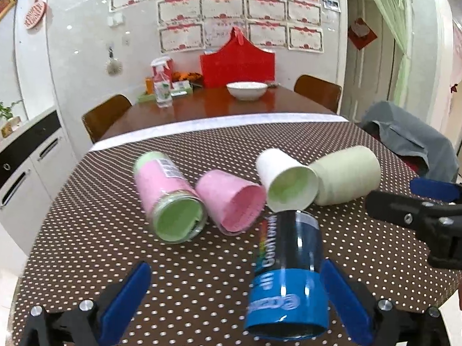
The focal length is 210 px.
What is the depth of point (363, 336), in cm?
5.7
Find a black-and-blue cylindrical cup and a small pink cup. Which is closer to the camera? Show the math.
Black-and-blue cylindrical cup: at (283, 301), depth: about 12.5 cm
Small pink cup: at (235, 201), depth: about 24.5 cm
Depths: 12.5 < 24.5
Closer: black-and-blue cylindrical cup
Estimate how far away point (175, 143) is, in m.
0.458
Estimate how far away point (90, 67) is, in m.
0.877
